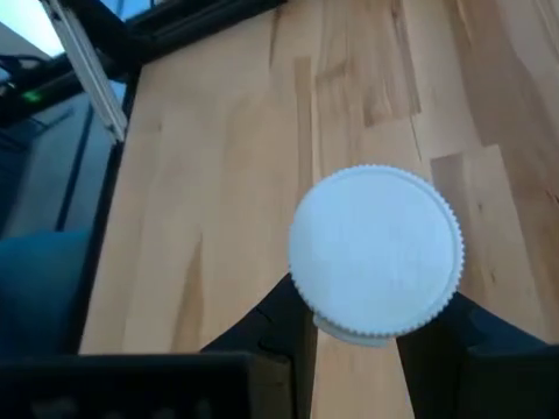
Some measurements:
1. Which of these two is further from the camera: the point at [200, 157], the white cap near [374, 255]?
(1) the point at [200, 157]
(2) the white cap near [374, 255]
(1) the point at [200, 157]
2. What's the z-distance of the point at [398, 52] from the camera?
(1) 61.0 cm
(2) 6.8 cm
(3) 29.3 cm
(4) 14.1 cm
(3) 29.3 cm
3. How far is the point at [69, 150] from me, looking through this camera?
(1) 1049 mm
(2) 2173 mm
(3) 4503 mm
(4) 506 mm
(2) 2173 mm
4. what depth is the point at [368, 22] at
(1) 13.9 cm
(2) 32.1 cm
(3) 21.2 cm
(2) 32.1 cm
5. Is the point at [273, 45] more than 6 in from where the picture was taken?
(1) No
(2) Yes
(2) Yes
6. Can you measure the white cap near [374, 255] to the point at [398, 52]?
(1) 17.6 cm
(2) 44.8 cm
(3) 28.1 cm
(3) 28.1 cm
